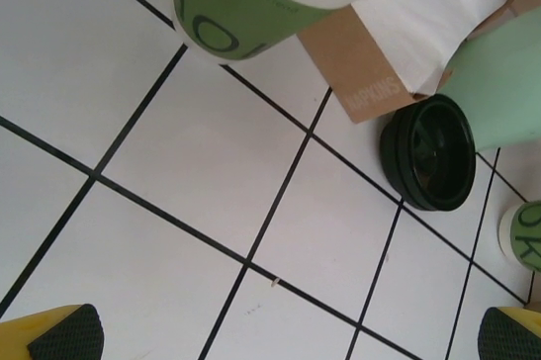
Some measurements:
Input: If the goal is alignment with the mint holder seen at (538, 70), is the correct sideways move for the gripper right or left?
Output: right
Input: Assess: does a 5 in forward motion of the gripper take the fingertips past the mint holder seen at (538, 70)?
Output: No
